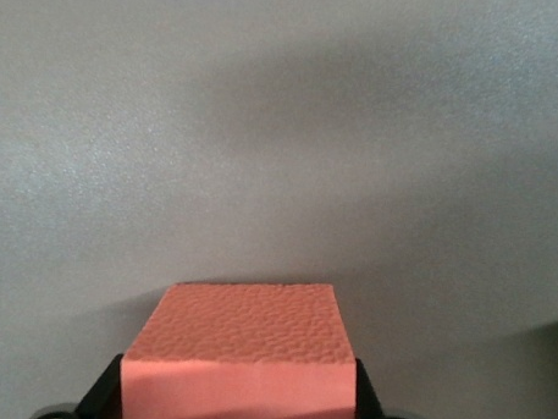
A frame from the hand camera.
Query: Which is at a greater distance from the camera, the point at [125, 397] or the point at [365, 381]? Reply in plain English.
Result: The point at [365, 381].
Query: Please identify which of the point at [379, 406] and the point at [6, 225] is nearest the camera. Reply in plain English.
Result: Going with the point at [379, 406].
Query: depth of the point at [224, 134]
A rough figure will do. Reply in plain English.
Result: 0.17 m from the camera.
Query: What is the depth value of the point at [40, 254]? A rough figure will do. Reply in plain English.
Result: The point at [40, 254] sits about 0.17 m away.
